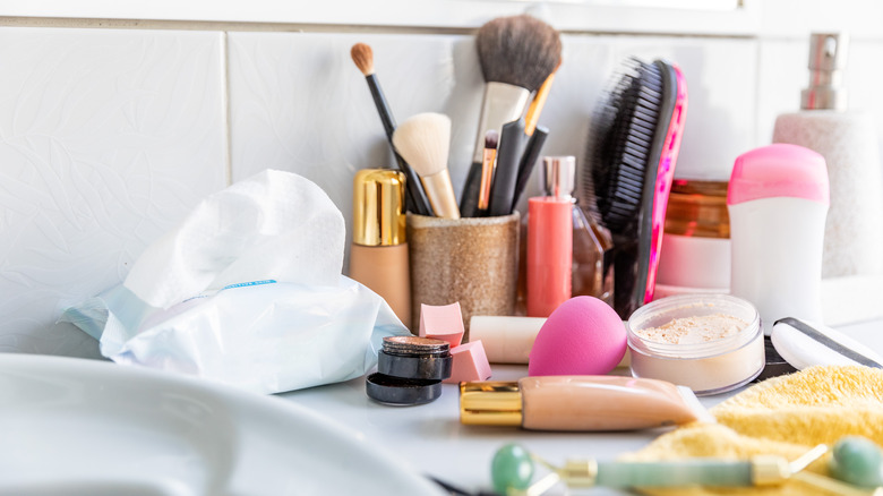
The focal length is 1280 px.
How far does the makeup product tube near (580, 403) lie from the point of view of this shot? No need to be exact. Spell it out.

six hundred thirty-one millimetres

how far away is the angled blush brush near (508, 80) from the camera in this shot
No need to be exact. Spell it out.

eight hundred twenty-three millimetres

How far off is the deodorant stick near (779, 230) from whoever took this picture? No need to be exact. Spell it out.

seven hundred seventy-nine millimetres

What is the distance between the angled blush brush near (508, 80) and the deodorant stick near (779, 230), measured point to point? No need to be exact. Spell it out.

one hundred ninety-four millimetres

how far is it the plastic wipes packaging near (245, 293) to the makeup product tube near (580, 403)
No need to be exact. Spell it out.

one hundred ninety-five millimetres

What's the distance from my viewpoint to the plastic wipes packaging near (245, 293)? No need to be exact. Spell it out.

six hundred ninety-nine millimetres

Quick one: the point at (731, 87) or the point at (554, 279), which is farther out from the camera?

the point at (731, 87)

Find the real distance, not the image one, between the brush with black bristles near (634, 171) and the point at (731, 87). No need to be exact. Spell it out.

one hundred sixty-four millimetres

